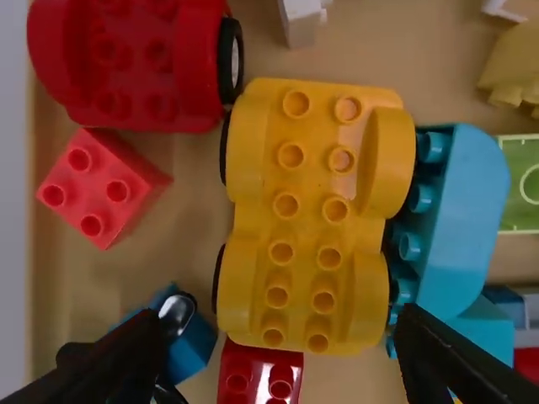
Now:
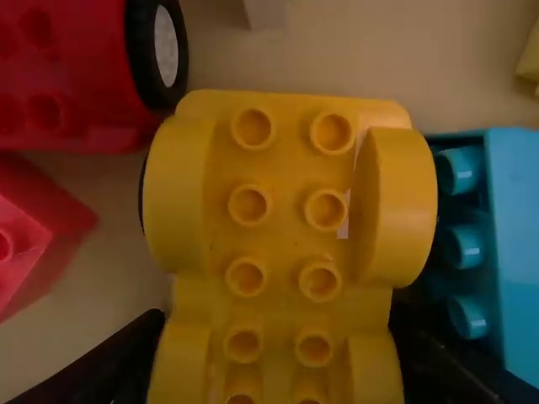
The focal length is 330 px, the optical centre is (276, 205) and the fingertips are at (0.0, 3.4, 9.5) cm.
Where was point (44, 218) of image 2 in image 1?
[143, 176]
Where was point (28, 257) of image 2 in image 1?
[133, 201]
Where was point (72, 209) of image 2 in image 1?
[156, 172]
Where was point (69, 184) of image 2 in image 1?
[153, 158]
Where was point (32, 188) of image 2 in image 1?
[132, 156]
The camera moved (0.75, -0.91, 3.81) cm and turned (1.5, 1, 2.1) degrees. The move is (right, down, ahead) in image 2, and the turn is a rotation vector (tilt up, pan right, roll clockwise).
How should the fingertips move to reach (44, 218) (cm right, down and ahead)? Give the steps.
Same point in image 1: (143, 176)
Lens distortion: small
Without the rotation = (143, 176) rotated by (-1.5, -1, -2.1) degrees = (136, 190)
Parallax in x = 136 - 44 = 92 px
Pixels from centre = 136 - 276 = -140 px
Depth = (focal length * move right - pixels from centre * move ahead) / parallax = (330 * 0.75 - (-140) * 3.81) / 92 = (247.5 - (-533.4)) / 92 = 780.9 / 92 = 8.5 cm
Right of the camera = (x - centre x) * depth / focal length = (44 - 276) * 8.5 / 330 = -6.0 cm
Down from the camera = (y - centre y) * depth / focal length = (218 - 205) * 8.5 / 330 = 0.3 cm
Offset = (right, down, depth) - fingertips = (-6.0, 0.3, 8.5) - (0.0, 3.4, 9.5) = (-6.0, -3.1, -1.0) cm
Would closing now pinch that exact spot? no
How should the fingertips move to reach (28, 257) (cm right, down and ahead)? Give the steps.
Same point in image 1: (133, 201)
Lens distortion: small
Without the rotation = (133, 201) rotated by (-1.5, -1, -2.1) degrees = (126, 215)
Parallax in x = 126 - 28 = 98 px
Pixels from centre = 126 - 276 = -150 px
Depth = (focal length * move right - pixels from centre * move ahead) / parallax = (330 * 0.75 - (-150) * 3.81) / 98 = (247.5 - (-571.5)) / 98 = 819 / 98 = 8.4 cm
Right of the camera = (x - centre x) * depth / focal length = (28 - 276) * 8.4 / 330 = -6.3 cm
Down from the camera = (y - centre y) * depth / focal length = (257 - 205) * 8.4 / 330 = 1.3 cm
Offset = (right, down, depth) - fingertips = (-6.3, 1.3, 8.4) - (0.0, 3.4, 9.5) = (-6.3, -2.1, -1.1) cm
Would closing now pinch that exact spot? no
